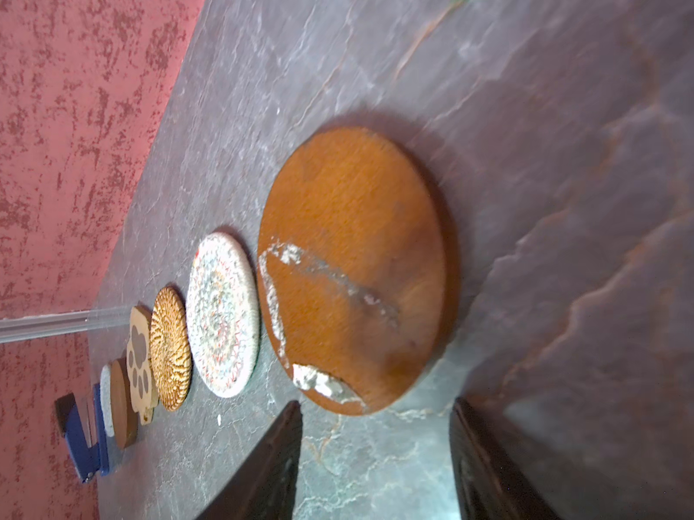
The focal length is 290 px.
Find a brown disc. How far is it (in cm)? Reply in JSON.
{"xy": [352, 265], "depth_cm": 10.8}
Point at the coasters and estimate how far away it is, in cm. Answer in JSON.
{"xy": [222, 315], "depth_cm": 19.7}
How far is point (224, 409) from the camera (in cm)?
21.3
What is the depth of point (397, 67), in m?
0.111
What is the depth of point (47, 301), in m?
0.608
